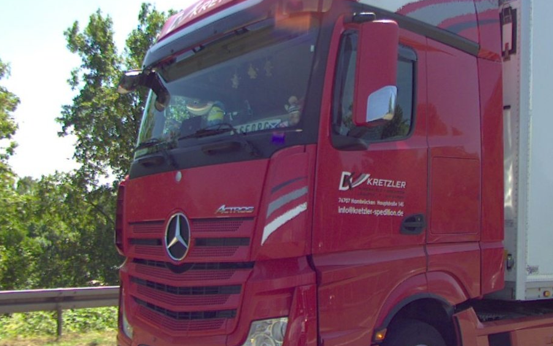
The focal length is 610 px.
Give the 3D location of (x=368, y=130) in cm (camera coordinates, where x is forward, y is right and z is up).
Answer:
(431, 64, 28)

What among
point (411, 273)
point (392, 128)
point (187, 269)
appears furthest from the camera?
point (187, 269)

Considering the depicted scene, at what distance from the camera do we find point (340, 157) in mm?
4195

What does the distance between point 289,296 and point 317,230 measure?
535 millimetres

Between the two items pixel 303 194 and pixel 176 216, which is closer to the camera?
pixel 303 194

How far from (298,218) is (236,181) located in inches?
28.8

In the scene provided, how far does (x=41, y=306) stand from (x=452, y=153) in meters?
6.29

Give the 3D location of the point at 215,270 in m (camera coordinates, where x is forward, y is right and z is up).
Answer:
(5.06, -0.51, -0.79)

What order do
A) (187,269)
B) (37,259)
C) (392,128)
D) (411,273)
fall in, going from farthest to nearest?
(37,259), (187,269), (392,128), (411,273)

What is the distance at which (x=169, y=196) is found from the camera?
581 cm

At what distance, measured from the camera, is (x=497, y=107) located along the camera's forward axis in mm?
5412

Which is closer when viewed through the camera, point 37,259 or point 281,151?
point 281,151

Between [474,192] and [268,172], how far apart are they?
175cm

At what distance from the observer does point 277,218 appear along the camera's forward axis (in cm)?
452

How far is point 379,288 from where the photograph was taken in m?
4.22

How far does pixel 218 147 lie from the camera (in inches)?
209

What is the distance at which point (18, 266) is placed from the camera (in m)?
19.6

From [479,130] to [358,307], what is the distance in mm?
1933

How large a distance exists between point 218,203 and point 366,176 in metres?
1.39

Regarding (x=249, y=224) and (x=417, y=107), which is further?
(x=249, y=224)

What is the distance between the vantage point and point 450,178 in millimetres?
4837

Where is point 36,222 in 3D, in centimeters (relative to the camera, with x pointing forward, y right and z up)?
(2121, -845, -168)

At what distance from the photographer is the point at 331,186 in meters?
4.13
